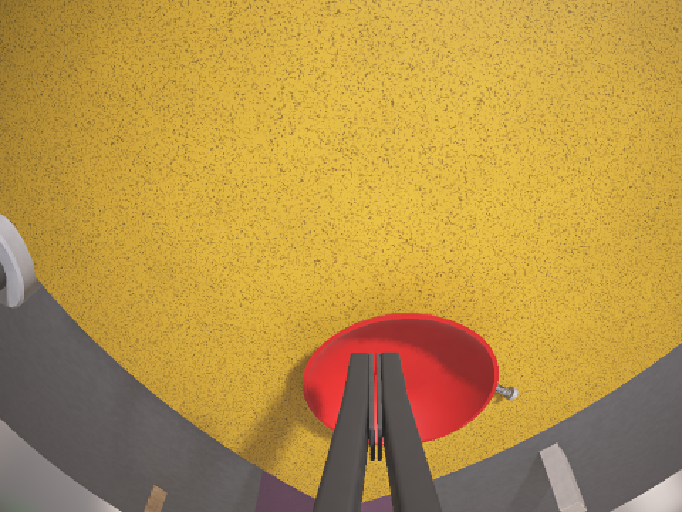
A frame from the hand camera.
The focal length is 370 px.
Input: I want to know how far the bolt at pixel (507, 391) is from the camera. In m, please. A rough figure will do.
Output: Approx. 0.26 m.
Input: I want to know how far the bowl at pixel (429, 366) is from the camera. In m, please. A rough figure will do.
Output: Approx. 0.25 m.
Input: I want to know how far pixel (645, 401) is from the camera. In m, please. A rough figure will do.
Output: Approx. 1.63 m.
Input: I want to know how far pixel (658, 70) is from the camera. In m, please. A rough figure will do.
Output: Approx. 0.15 m.
